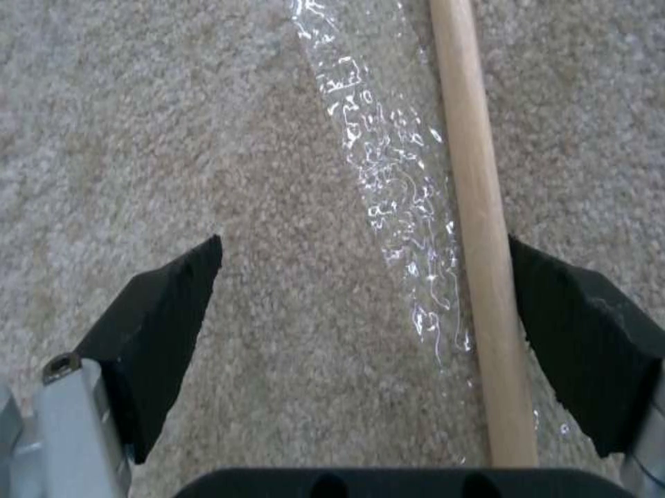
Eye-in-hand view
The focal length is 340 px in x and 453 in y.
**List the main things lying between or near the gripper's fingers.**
a round stick, a shiny clear strip

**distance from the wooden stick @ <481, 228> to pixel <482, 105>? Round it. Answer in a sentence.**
Pixel <482, 105> lies at a distance from the wooden stick @ <481, 228> of about 3 centimeters.

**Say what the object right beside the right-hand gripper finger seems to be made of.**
wood

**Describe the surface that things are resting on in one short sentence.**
Things are resting on a beige-grey carpet.

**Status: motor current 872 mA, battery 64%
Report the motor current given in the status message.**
872 mA

